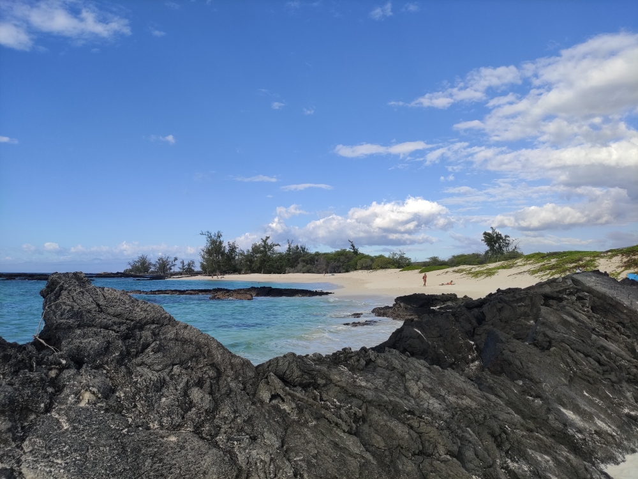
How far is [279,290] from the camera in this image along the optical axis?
4303 cm

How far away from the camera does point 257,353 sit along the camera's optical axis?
43.7ft

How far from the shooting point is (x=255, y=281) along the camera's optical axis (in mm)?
72125

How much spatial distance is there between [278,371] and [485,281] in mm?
35674

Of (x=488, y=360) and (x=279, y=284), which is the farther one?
(x=279, y=284)

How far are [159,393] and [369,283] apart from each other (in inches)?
1931

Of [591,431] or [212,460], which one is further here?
[591,431]

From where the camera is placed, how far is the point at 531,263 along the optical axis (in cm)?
3878

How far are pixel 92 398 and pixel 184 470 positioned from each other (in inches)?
50.2

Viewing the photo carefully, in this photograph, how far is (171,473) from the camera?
12.9 feet

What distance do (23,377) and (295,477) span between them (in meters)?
2.92

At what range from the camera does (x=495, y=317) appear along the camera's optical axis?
441 inches

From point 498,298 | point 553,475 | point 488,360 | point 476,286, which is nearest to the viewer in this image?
point 553,475

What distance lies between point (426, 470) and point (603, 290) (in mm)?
9632

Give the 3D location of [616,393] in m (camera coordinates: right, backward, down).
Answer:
(5.55, -7.97, 2.86)

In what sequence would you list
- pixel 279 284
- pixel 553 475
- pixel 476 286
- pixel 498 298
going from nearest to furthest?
1. pixel 553 475
2. pixel 498 298
3. pixel 476 286
4. pixel 279 284

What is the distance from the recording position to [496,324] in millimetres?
10875

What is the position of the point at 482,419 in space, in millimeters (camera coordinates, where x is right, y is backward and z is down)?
(2161, -5668, 2390)

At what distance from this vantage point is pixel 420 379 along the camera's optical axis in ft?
20.3

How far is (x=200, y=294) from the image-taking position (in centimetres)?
4534

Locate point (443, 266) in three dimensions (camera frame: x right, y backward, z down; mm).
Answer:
(16700, -57531, 3563)

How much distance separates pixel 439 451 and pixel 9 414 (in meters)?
4.42

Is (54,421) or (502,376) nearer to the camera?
(54,421)
